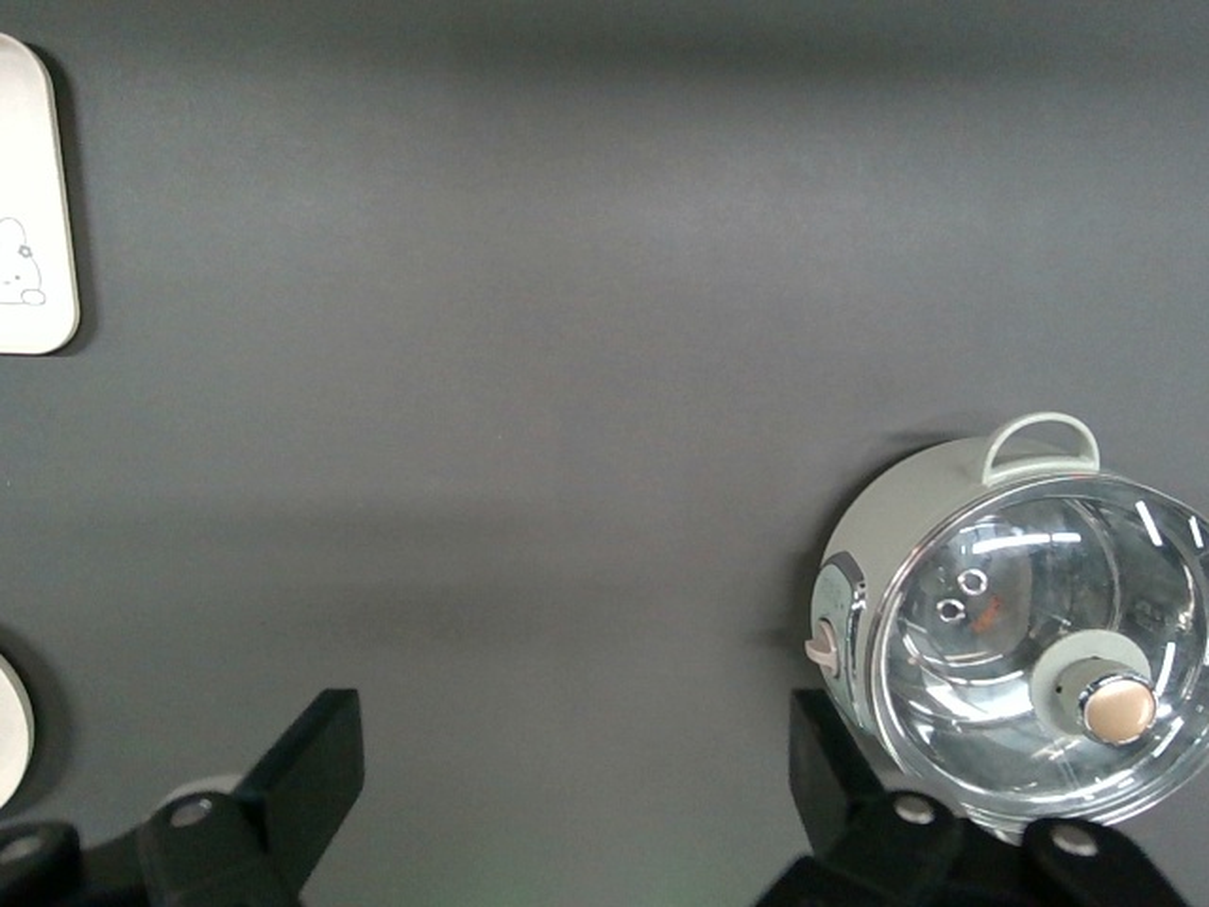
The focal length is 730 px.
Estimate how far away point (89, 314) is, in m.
0.547
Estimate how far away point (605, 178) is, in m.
0.524
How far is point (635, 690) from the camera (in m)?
0.602
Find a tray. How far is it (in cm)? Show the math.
Pixel: (29, 208)
Edge pixels: (40, 59), (40, 354)
Size in the image = 354 - 59 = 295 px
Physical size: about 20.7 cm
Depth = focal length * physical size / size in the image = 730 * 20.7 / 295 = 51.2 cm
